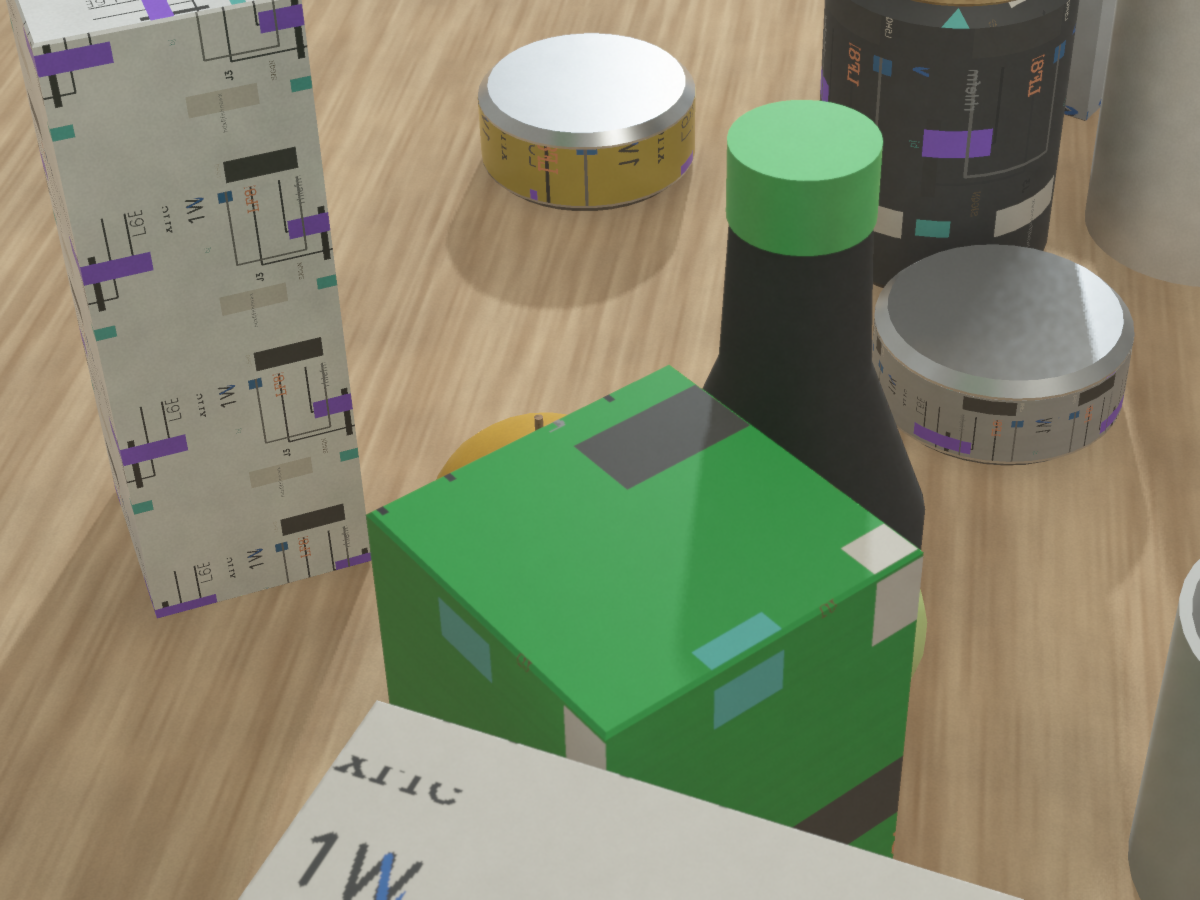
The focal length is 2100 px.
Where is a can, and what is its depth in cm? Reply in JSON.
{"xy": [587, 122], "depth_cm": 79.3}
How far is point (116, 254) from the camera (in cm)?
55.8
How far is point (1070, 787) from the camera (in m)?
0.579
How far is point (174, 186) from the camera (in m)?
0.553
